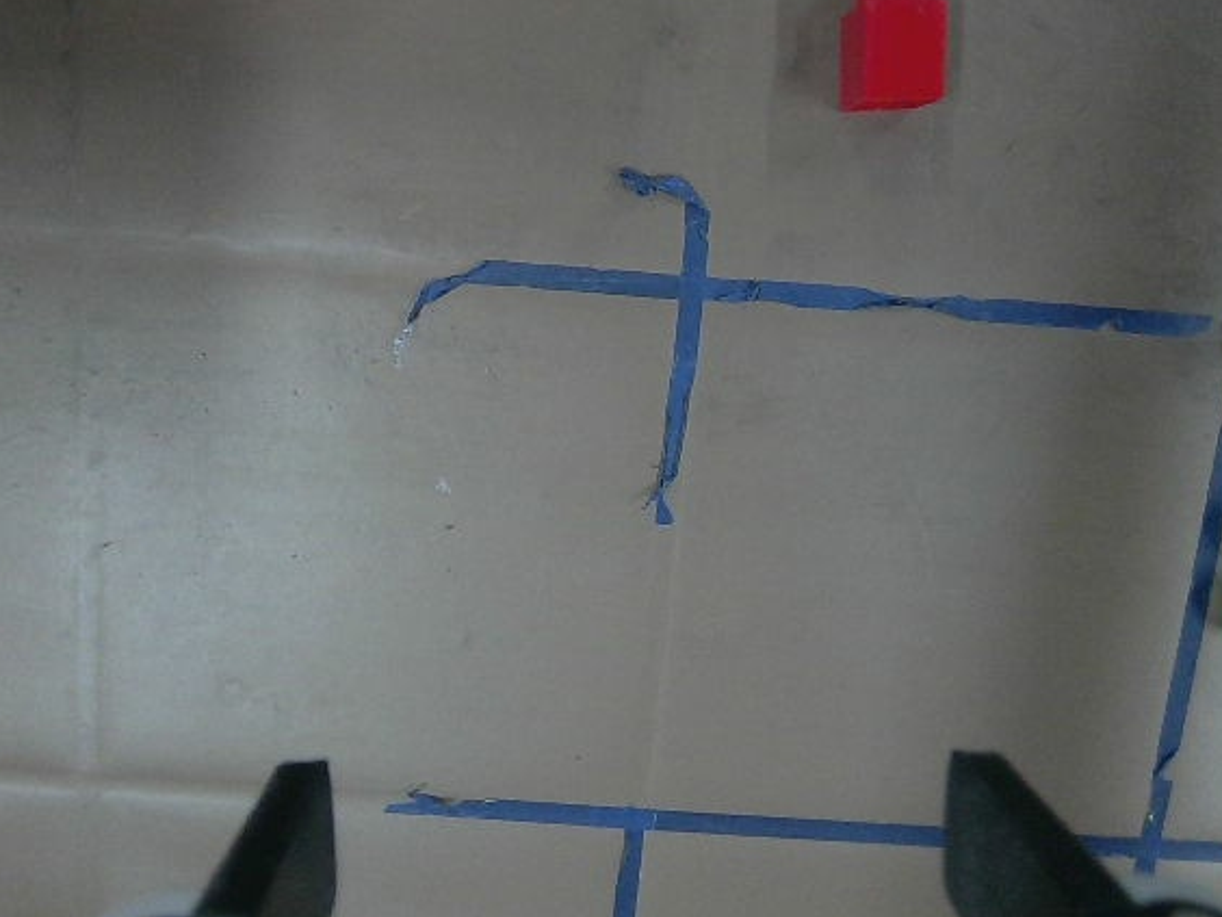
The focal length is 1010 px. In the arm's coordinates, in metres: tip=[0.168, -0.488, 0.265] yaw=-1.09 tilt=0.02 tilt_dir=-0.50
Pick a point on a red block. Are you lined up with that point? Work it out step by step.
Red block: pixel (898, 24)
Spot straight below the gripper: (577, 486)
Offset right in the image: about 0.122 m
Offset up in the image: about 0.179 m
Image right, in the arm's axes = (cos(yaw), sin(yaw)) = (cos(-1.09), sin(-1.09)) = (0.462, -0.887)
Image up, in the arm's axes = (-sin(yaw), cos(yaw)) = (0.887, 0.462)
Move = offset right * image right + offset up * image up = 0.122 * (0.462, -0.887) + 0.179 * (0.887, 0.462) = (0.215, -0.026) m
Target = tip + move = (0.168, -0.488) + (0.215, -0.026) = (0.383, -0.514) m
Length of the move = sqrt(0.215^2 + (-0.026)^2) = 0.217 m
Lined up (within 0.02 m)? 0.217 >= 0.02, so no
